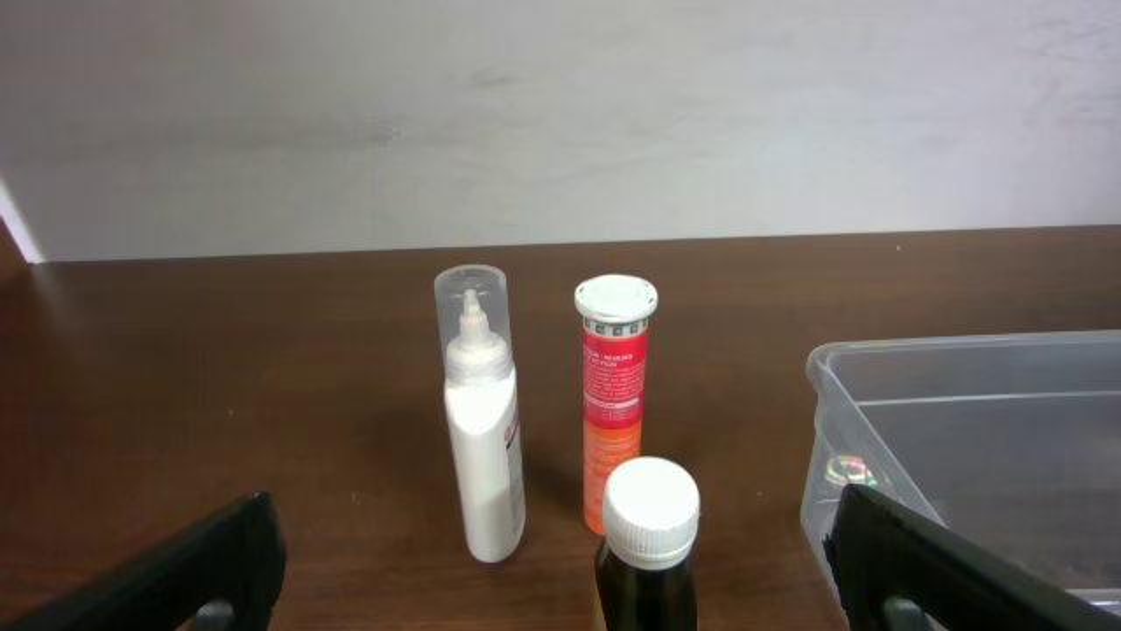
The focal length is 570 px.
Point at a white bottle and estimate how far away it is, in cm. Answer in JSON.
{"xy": [480, 386], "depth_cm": 24.3}
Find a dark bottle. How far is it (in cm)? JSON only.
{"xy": [652, 498], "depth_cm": 17.5}
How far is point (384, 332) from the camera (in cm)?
48.0
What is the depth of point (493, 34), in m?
0.524
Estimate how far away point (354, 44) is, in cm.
52.4
